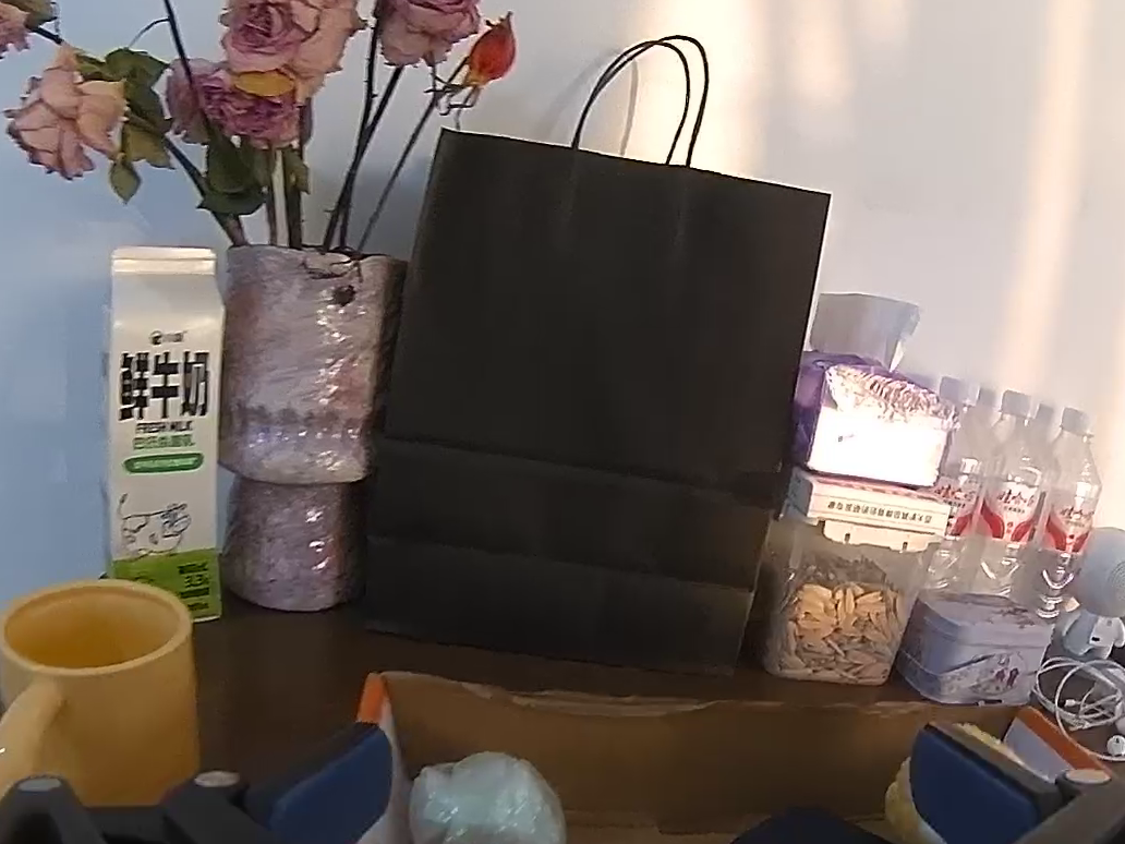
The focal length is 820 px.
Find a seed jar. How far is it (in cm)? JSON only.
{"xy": [834, 611], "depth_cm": 55.1}
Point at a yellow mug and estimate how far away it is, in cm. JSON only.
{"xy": [94, 694], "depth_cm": 26.0}
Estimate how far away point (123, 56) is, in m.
0.36
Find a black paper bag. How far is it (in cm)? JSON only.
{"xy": [591, 413], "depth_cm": 50.6}
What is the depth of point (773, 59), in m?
0.56
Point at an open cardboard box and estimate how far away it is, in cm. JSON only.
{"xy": [691, 727], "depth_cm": 35.8}
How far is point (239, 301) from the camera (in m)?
0.45
